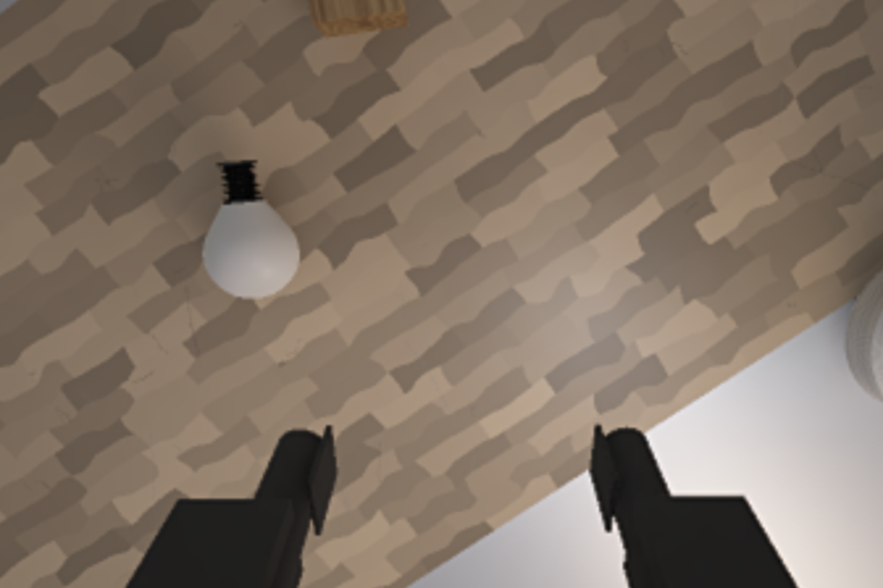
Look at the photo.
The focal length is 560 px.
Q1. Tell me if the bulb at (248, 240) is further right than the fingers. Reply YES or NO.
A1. NO

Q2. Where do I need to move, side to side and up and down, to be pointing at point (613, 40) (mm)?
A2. 69 to the right, then 86 up

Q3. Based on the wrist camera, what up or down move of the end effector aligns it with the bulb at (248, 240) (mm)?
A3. 14 up

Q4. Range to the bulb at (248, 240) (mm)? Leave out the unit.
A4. 227

